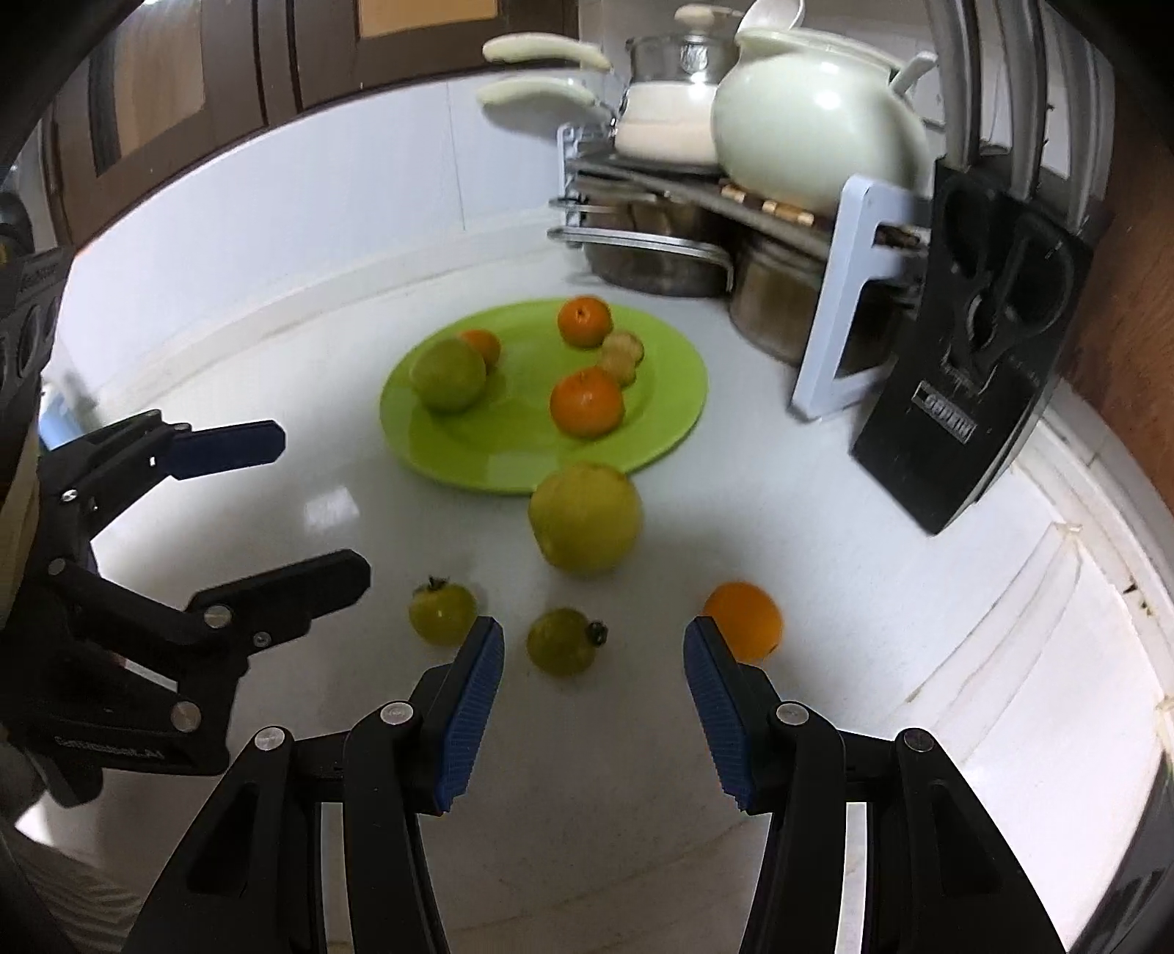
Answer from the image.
Does the large yellow-green fruit @ (585, 511) measure less than 6.2 cm in width? (Y/N) -> Y
How far should the large yellow-green fruit @ (585, 511) move left/right, up/down and forward/back, in the camera's frame, to reach where the green plate @ (503, 445) is? -> left by 5.1 cm / up by 3.8 cm / forward by 8.2 cm
